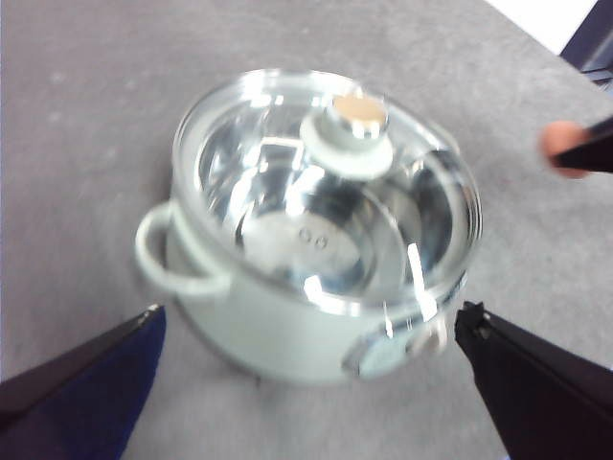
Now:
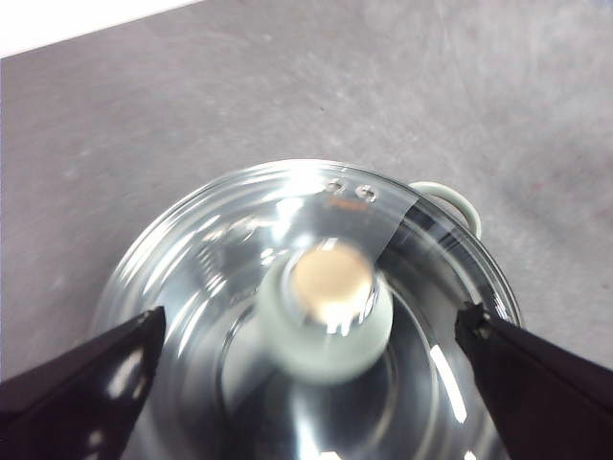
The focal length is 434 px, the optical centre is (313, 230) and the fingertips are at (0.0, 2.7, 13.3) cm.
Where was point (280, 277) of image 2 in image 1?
[323, 114]
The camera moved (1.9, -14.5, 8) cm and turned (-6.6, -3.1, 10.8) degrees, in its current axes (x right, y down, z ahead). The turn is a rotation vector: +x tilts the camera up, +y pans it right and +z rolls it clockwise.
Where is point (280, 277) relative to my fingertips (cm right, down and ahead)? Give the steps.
Same point in image 1: (323, 114)
Lens distortion: small
Without the rotation = (323, 114) rotated by (6.6, 3.1, -10.8) degrees = (320, 56)
Disparity in y = 56 - 277 = -221 px
Pixels from centre = 56 - 230 = -174 px
Depth = (focal length * move down - pixels from centre * move ahead) / disparity = (434 * (-14.5) - (-174) * 8) / (-221) = (-6293 - (-1392)) / (-221) = -4901 / (-221) = 22.2 cm
Right of the camera = (x - centre x) * depth / focal length = (280 - 313) * 22.2 / 434 = -1.7 cm
Down from the camera = (y - centre y) * depth / focal length = (277 - 230) * 22.2 / 434 = 2.4 cm
From the fingertips = (right, down, depth) - fingertips = (-1.7, 2.4, 22.2) - (0.0, 2.7, 13.3) = (-1.7, -0.3, 8.9) cm
Between the fingers? no
